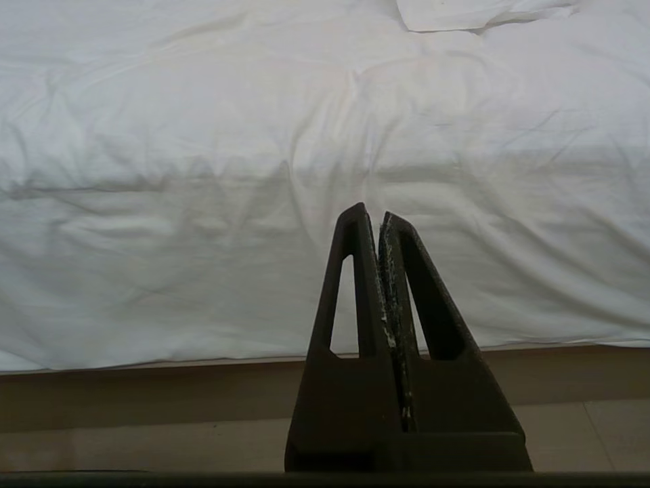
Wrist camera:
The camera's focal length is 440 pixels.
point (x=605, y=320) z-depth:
45.7 centimetres
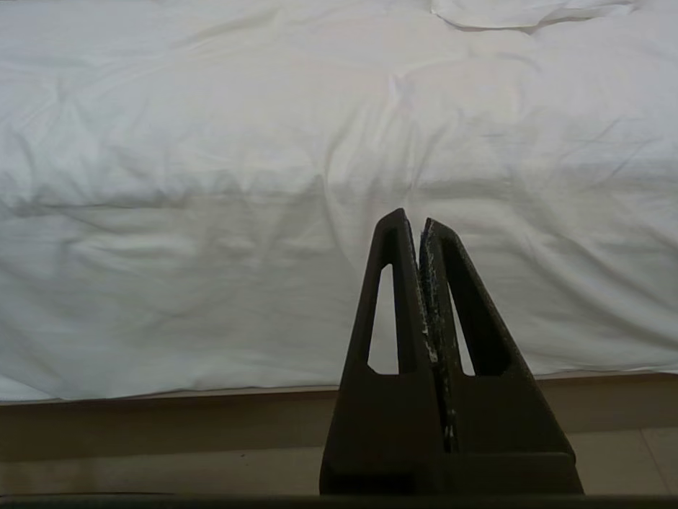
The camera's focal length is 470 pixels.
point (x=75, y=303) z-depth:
42.8 centimetres
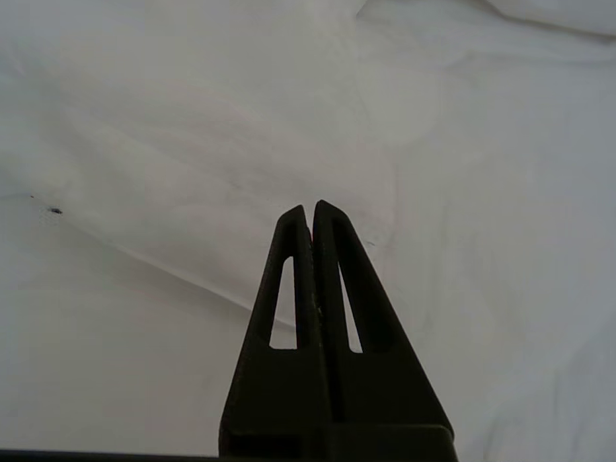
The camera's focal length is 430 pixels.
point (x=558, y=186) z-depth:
27.0 centimetres
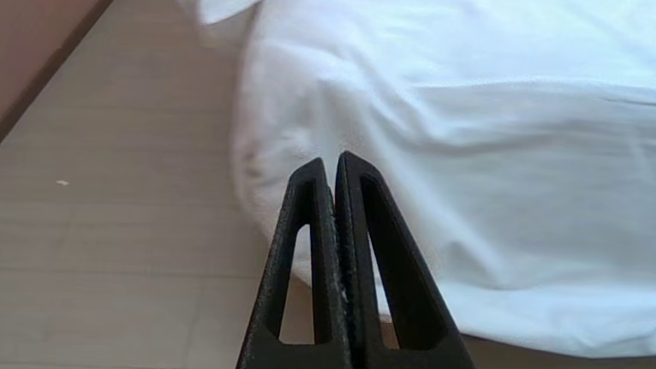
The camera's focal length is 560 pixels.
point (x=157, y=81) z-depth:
152.6 centimetres
